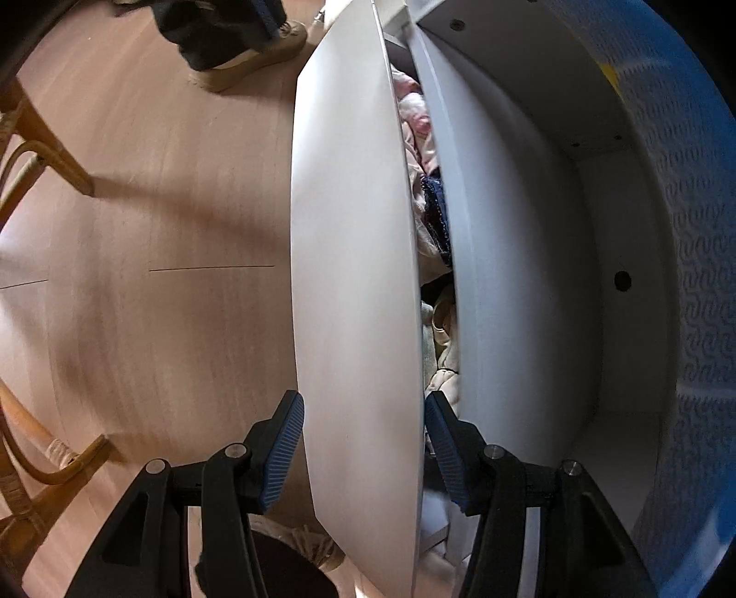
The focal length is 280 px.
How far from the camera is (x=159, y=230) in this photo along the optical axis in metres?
0.330

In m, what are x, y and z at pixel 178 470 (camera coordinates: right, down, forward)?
(-0.055, 0.046, 0.063)

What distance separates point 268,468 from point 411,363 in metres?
0.057

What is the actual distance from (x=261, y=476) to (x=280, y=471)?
13mm

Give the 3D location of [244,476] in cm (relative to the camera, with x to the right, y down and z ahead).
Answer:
(-3.2, 4.3, 6.4)

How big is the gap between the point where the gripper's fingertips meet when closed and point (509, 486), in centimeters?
8.3

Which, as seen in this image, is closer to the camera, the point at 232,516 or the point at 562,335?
the point at 232,516

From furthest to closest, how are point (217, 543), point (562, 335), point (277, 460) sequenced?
point (562, 335), point (277, 460), point (217, 543)

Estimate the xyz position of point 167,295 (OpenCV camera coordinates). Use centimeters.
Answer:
(-28.0, -3.3, 34.0)

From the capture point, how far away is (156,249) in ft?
1.079

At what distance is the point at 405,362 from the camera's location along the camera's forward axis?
9.7cm

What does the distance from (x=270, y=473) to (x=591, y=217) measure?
0.360 metres

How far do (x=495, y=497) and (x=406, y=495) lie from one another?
0.055 m

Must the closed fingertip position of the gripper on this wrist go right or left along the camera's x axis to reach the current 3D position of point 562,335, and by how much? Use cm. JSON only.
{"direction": "right", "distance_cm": 14.7}

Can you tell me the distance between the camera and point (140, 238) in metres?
0.314

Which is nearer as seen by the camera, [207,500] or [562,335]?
[207,500]

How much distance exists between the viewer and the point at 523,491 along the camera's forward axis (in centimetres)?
5.2

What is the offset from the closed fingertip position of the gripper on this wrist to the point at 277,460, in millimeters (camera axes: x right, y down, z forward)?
(-26, 6, -54)

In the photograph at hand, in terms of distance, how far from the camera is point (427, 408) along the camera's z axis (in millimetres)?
97

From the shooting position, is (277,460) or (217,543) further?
(277,460)

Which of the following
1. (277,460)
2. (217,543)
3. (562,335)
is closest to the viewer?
(217,543)

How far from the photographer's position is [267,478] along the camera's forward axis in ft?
0.214

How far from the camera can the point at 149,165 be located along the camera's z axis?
1.022 ft

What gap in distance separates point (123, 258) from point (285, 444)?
41.4 cm

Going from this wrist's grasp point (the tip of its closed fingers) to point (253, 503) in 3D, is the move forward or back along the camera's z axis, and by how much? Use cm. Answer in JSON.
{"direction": "back", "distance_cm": 7.2}

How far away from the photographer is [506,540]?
4.0 centimetres
